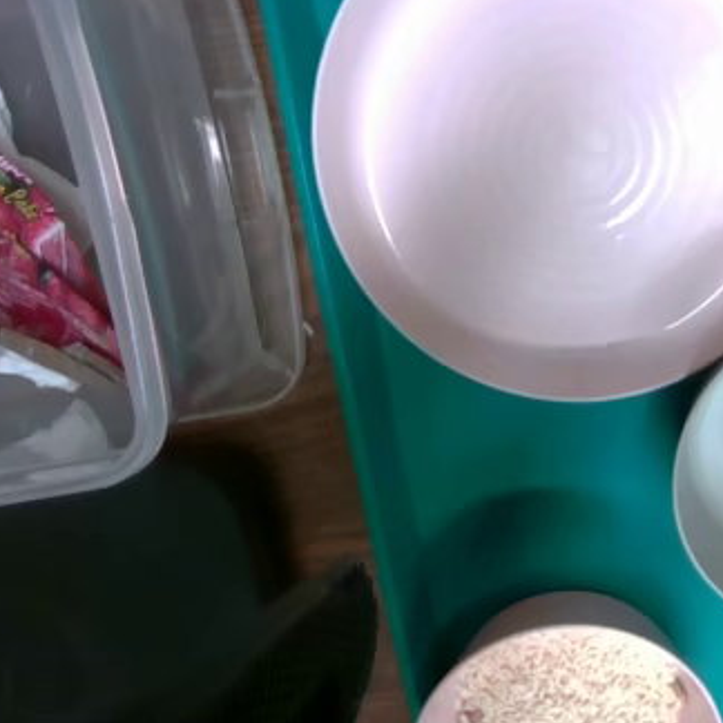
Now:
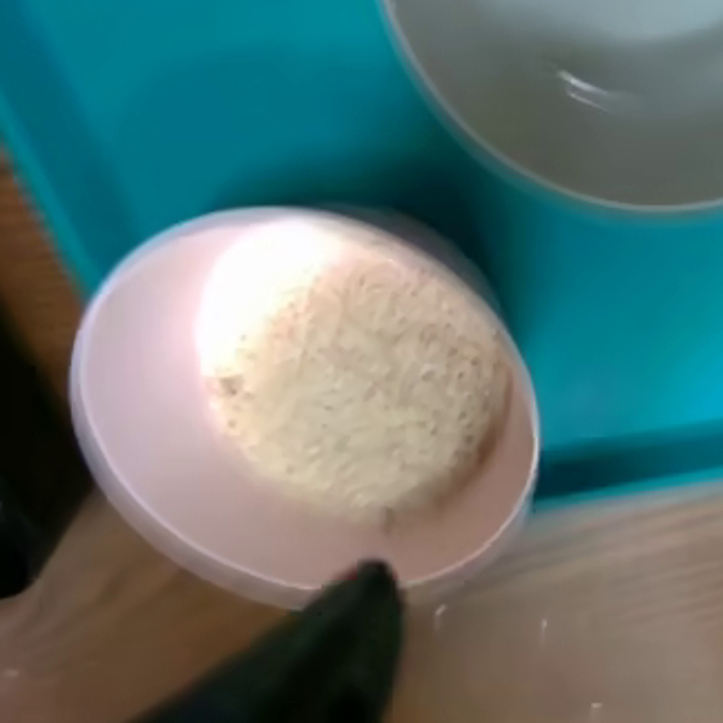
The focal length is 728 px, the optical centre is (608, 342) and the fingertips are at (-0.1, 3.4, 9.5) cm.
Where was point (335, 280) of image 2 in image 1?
[564, 642]
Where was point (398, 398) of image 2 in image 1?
out of view
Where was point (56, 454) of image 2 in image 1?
out of view
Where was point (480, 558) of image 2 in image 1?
out of view
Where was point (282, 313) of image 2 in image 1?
[521, 664]
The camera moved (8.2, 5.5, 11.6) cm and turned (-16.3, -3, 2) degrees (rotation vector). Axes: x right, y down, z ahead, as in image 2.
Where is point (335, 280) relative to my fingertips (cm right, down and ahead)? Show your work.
Same point in image 1: (564, 642)
Lens distortion: small
Corrected for the turn = (564, 642) rotated by (16.3, 3, -2) degrees = (610, 420)
Disparity in x = 610 - 335 = 275 px
Pixels from centre = 610 - 608 = 2 px
Depth = (focal length * move right - pixels from centre * move ahead) / disparity = (728 * 8.2 - 2 * 11.6) / 275 = (5969.6 - 23.2) / 275 = 5946.4 / 275 = 21.6 cm
Right of the camera = (x - centre x) * depth / focal length = (335 - 608) * 21.6 / 728 = -8.1 cm
Down from the camera = (y - centre y) * depth / focal length = (280 - 342) * 21.6 / 728 = -1.8 cm
From the fingertips = (right, down, depth) - fingertips = (-8.1, -1.8, 21.6) - (-0.1, 3.4, 9.5) = (-8.0, -5.2, 12.1) cm
Between the fingers? no
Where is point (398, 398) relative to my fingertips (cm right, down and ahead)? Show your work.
Same point in image 1: out of view, so can't triangulate
Depth by eye: about 22.5 cm
Right of the camera = (x - centre x) * depth / focal length = (398 - 608) * 22.5 / 728 = -6.5 cm
Down from the camera = (y - centre y) * depth / focal length = (398 - 342) * 22.5 / 728 = 1.7 cm
From the fingertips = (right, down, depth) - fingertips = (-6.5, 1.7, 22.5) - (-0.1, 3.4, 9.5) = (-6.4, -1.7, 13.0) cm
Between the fingers? no
